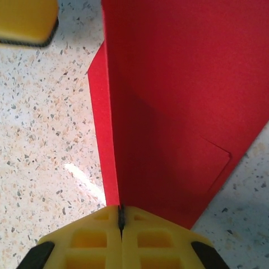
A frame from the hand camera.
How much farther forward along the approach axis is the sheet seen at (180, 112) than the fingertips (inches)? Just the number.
1.2
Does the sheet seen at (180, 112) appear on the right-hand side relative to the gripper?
Yes
